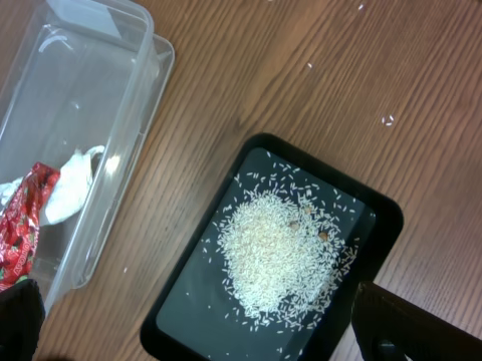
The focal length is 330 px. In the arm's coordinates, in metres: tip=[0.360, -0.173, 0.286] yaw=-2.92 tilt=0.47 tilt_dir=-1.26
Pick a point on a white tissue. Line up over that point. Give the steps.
White tissue: at (69, 186)
Going straight down, the gripper lands at: (208, 218)
Offset right in the picture ~ -0.155 m
Offset up in the picture ~ 0.036 m
Picture right, in the arm's axes = (cos(yaw), sin(yaw)) = (cos(-2.92), sin(-2.92)) = (-0.976, -0.220)
Picture up, in the arm's axes = (-sin(yaw), cos(yaw)) = (0.220, -0.976)
Move = offset right * picture right + offset up * picture up = -0.155 * (-0.976, -0.220) + 0.036 * (0.220, -0.976) = (0.159, -0.001) m
Target = tip + move = (0.360, -0.173) + (0.159, -0.001) = (0.519, -0.174) m
Length of the move = sqrt(0.159**2 + (-0.001)**2) = 0.159 m
Lined up before the move (within 0.02 m)? 0.159 >= 0.02, so no
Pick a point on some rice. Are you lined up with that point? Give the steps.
Rice: at (274, 255)
Going straight down, the gripper lands at: (208, 218)
Offset right in the picture ~ 0.077 m
Offset up in the picture ~ -0.042 m
Picture right, in the arm's axes = (cos(yaw), sin(yaw)) = (cos(-2.92), sin(-2.92)) = (-0.976, -0.220)
Picture up, in the arm's axes = (-sin(yaw), cos(yaw)) = (0.220, -0.976)
Move = offset right * picture right + offset up * picture up = 0.077 * (-0.976, -0.220) + (-0.042) * (0.220, -0.976) = (-0.084, 0.024) m
Target = tip + move = (0.360, -0.173) + (-0.084, 0.024) = (0.276, -0.149) m
Length of the move = sqrt((-0.084)**2 + 0.024**2) = 0.087 m
Lined up (within 0.02 m)? 0.087 >= 0.02, so no
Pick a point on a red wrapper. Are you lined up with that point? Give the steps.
Red wrapper: at (14, 233)
Going straight down, the gripper lands at: (208, 218)
Offset right in the picture ~ -0.199 m
Offset up in the picture ~ -0.014 m
Picture right, in the arm's axes = (cos(yaw), sin(yaw)) = (cos(-2.92), sin(-2.92)) = (-0.976, -0.220)
Picture up, in the arm's axes = (-sin(yaw), cos(yaw)) = (0.220, -0.976)
Move = offset right * picture right + offset up * picture up = -0.199 * (-0.976, -0.220) + (-0.014) * (0.220, -0.976) = (0.191, 0.057) m
Target = tip + move = (0.360, -0.173) + (0.191, 0.057) = (0.551, -0.116) m
Length of the move = sqrt(0.191**2 + 0.057**2) = 0.199 m
Lined up (within 0.02 m)? 0.199 >= 0.02, so no
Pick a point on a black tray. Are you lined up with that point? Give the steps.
Black tray: at (180, 311)
Going straight down, the gripper lands at: (208, 218)
Offset right in the picture ~ -0.033 m
Offset up in the picture ~ -0.110 m
Picture right, in the arm's axes = (cos(yaw), sin(yaw)) = (cos(-2.92), sin(-2.92)) = (-0.976, -0.220)
Picture up, in the arm's axes = (-sin(yaw), cos(yaw)) = (0.220, -0.976)
Move = offset right * picture right + offset up * picture up = -0.033 * (-0.976, -0.220) + (-0.110) * (0.220, -0.976) = (0.008, 0.115) m
Target = tip + move = (0.360, -0.173) + (0.008, 0.115) = (0.368, -0.058) m
Length of the move = sqrt(0.008**2 + 0.115**2) = 0.115 m
Lined up (within 0.02 m)? 0.115 >= 0.02, so no
